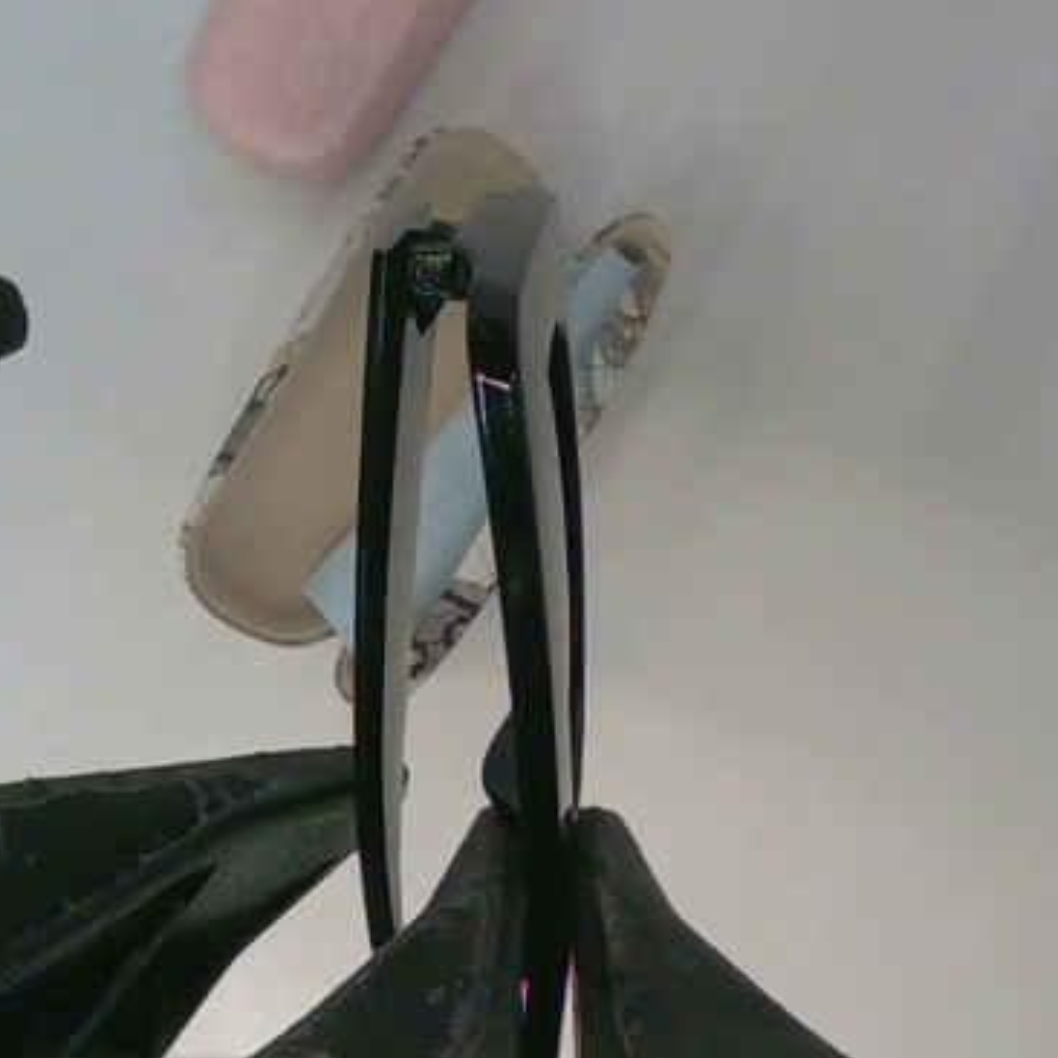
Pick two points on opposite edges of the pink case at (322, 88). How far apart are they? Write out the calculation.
True size ≈ 6.9 cm
Endpoints: (189, 88), (414, 88)
Apparent size = 414 − 189 = 225 px
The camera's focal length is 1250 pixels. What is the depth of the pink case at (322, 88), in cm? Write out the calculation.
Distance = focal length × true size / apparent size = 1250 × 6.9 / 225 = 38.3 cm
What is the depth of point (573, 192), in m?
0.388
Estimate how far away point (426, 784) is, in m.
0.378
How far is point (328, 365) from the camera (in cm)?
34.9
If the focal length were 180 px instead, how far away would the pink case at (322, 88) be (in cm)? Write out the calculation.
Distance = focal length × true size / apparent size = 180 × 6.9 / 225 = 5.5 cm
